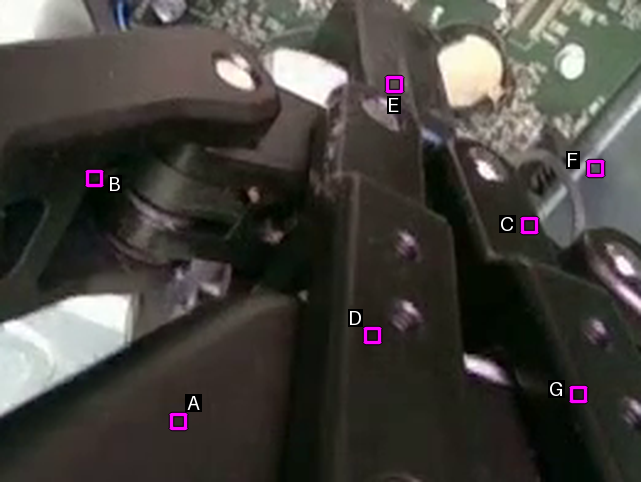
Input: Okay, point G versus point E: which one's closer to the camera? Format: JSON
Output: {"result": "point G"}
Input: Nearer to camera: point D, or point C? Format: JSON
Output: {"result": "point D"}
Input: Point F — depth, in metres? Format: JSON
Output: {"result_m": 0.253}
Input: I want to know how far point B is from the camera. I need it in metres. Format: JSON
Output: {"result_m": 0.101}
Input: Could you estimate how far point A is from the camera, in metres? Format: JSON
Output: {"result_m": 0.072}
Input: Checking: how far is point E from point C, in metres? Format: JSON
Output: {"result_m": 0.031}
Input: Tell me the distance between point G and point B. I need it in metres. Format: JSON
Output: {"result_m": 0.052}
